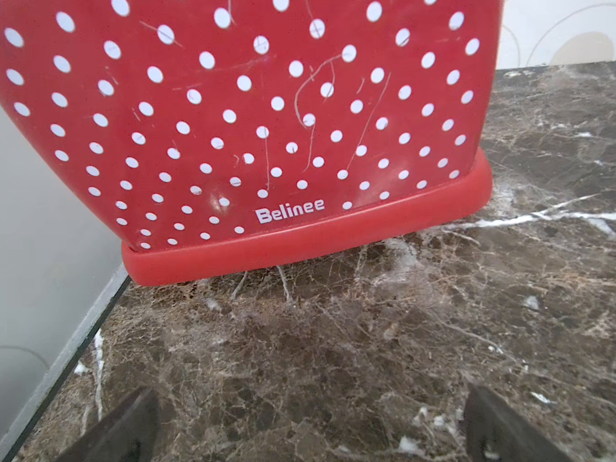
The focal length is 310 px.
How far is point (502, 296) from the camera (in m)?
0.186
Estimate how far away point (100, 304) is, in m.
0.304
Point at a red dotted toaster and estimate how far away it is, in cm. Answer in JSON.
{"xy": [236, 97], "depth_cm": 14.0}
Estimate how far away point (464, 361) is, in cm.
16.9
